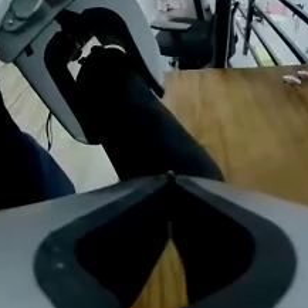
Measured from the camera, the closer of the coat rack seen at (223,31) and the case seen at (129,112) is the case.
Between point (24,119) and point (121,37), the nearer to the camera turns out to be point (121,37).
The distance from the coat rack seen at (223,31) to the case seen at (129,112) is 57.2 centimetres.
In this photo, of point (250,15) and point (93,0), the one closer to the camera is point (93,0).
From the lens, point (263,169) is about 42.1 centimetres away.
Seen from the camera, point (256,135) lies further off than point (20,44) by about 32.0 centimetres.
